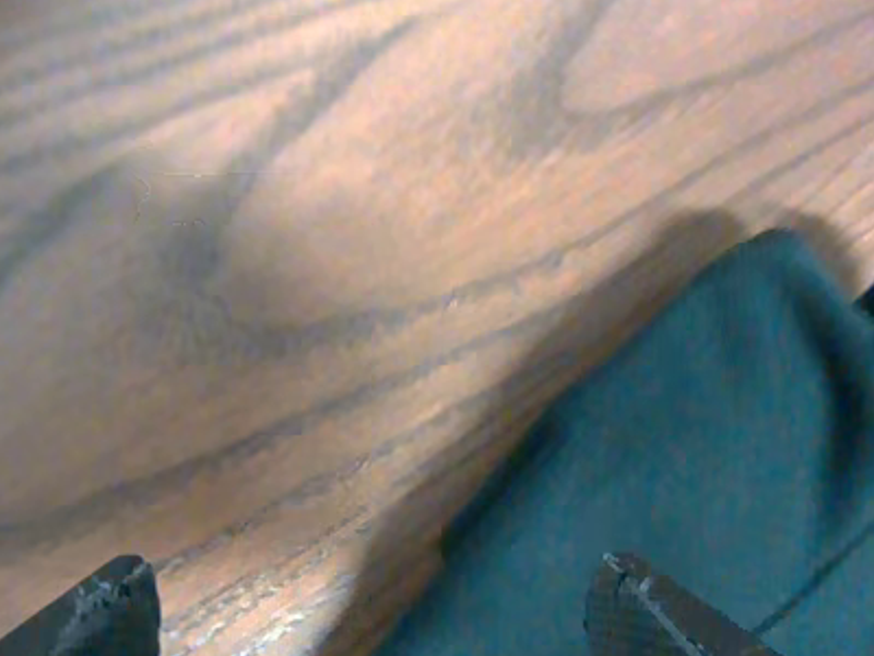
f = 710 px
(1) Straight-line distance, gripper fingertips to the fabric at pixel (811, 447)?
Solution: 13.1 centimeters
